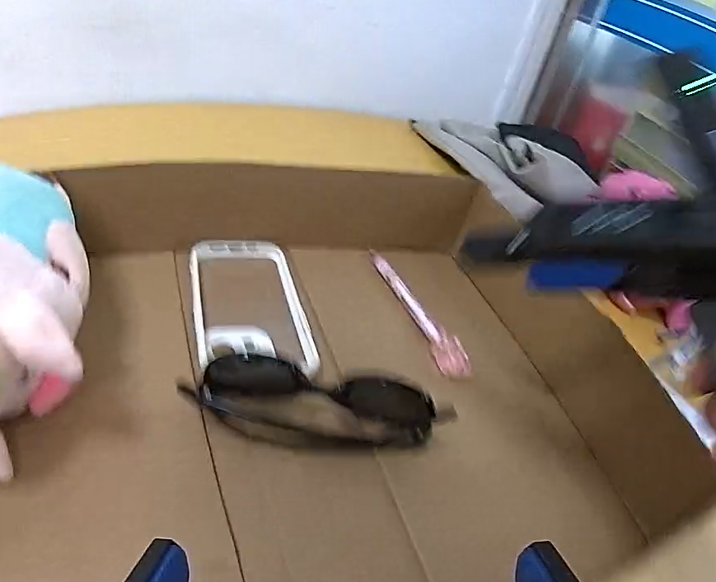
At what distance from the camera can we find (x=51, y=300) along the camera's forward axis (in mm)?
212

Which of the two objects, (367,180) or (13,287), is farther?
(367,180)

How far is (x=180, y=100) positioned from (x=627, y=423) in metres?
0.793

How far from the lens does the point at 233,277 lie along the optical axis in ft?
1.254

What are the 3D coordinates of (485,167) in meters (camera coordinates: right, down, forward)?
(0.182, -0.185, 0.709)

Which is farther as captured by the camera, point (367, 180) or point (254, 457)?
point (367, 180)

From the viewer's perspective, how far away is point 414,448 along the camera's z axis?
0.955 ft

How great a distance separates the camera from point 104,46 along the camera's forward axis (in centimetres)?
66.7

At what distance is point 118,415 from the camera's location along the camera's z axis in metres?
0.255

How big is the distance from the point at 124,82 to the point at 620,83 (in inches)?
36.06

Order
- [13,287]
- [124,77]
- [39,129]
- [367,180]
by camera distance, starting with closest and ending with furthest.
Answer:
[13,287] < [367,180] < [39,129] < [124,77]

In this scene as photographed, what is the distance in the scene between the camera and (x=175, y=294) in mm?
351

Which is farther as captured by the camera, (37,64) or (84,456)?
(37,64)

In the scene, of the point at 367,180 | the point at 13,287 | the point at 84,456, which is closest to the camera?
the point at 13,287

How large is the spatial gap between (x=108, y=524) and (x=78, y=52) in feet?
2.451

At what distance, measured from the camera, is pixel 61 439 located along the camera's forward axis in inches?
9.08

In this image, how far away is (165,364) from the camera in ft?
0.967

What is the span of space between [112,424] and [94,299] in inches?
4.54

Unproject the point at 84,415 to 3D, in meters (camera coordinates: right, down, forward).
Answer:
(-0.154, 0.063, 0.248)

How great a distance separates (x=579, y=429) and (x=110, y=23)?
82.1cm

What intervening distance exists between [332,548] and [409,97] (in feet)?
2.889

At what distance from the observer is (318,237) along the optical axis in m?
0.439

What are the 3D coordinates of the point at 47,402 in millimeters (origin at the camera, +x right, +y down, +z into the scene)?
(-159, 49, 220)
